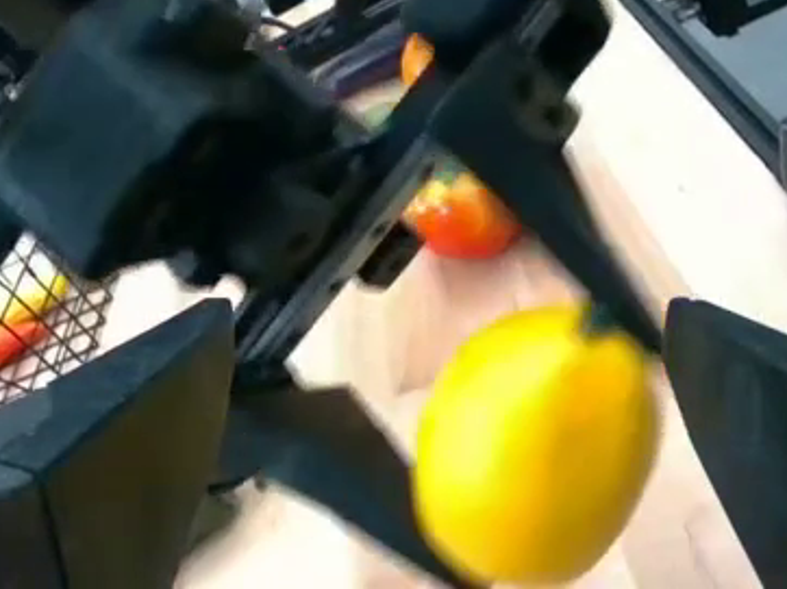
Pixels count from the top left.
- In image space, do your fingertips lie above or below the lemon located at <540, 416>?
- Above.
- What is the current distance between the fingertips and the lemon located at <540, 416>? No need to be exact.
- Approx. 4 cm.
